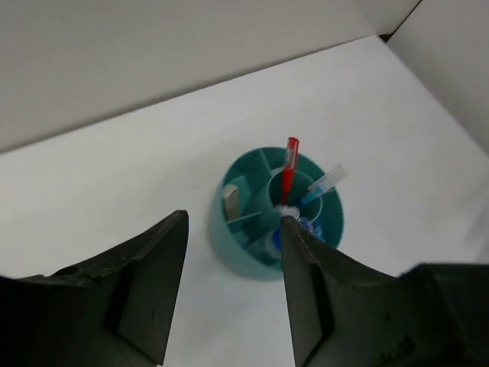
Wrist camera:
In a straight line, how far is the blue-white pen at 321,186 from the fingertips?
Roughly 18.2 cm.
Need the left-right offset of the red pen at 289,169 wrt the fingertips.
Right 5.1 cm.
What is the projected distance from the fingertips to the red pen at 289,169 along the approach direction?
Roughly 12.7 cm.
